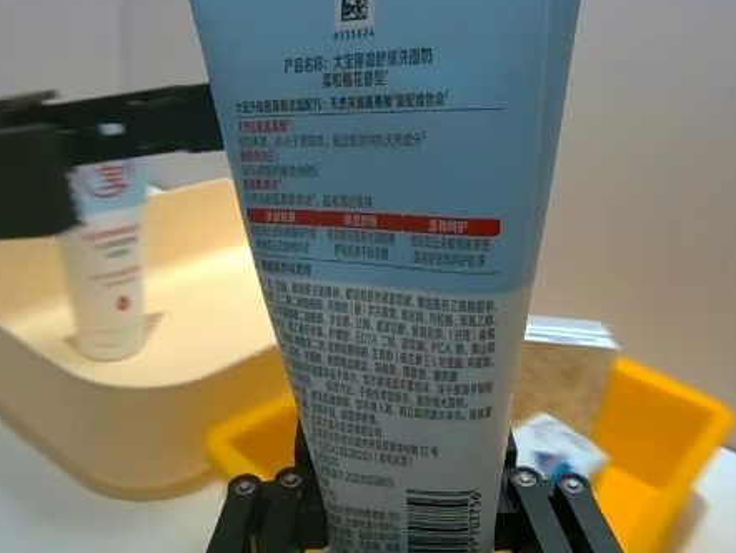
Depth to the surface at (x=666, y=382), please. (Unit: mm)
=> It's about 388 millimetres away.
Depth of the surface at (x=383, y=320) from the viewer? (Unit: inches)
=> Depth: 4.5 inches.
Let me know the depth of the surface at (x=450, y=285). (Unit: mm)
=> Close to 108 millimetres.
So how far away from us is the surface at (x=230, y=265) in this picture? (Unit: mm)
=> The surface at (x=230, y=265) sits about 636 millimetres away.
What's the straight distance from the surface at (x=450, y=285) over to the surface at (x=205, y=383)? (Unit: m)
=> About 0.250 metres apart.
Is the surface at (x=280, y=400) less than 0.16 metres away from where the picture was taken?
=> no
